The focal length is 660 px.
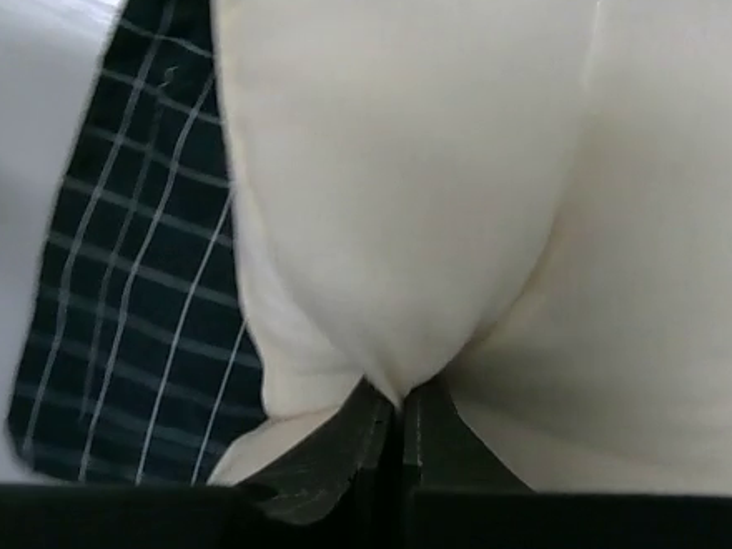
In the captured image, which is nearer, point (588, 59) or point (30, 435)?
point (588, 59)

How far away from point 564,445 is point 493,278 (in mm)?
49

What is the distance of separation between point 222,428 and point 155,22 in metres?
0.119

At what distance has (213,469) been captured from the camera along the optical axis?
0.210m

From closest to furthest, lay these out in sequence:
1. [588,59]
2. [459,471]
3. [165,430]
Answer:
[459,471] < [588,59] < [165,430]

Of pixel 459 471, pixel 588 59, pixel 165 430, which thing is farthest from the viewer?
pixel 165 430

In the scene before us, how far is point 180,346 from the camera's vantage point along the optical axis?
202 millimetres

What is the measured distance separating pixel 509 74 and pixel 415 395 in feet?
0.266

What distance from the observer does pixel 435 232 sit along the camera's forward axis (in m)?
0.155

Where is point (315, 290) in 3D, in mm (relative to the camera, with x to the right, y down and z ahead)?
(-11, 4, 155)

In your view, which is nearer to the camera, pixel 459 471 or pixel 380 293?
pixel 459 471

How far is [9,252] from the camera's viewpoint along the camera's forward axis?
199 millimetres

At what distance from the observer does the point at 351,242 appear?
6.11 inches

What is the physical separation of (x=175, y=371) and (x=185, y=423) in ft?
0.057

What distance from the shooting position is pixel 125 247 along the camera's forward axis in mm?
197

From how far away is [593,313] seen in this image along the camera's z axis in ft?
0.517

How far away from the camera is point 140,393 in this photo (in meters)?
0.206

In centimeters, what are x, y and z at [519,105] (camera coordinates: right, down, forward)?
(3.6, -4.0, 15.2)

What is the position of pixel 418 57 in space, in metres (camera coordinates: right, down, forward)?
(0.012, -0.051, 0.153)

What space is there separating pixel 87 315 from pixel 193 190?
50 millimetres

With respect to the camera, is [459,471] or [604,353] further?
[604,353]

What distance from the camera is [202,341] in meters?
0.202

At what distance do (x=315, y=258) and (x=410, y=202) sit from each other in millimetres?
26
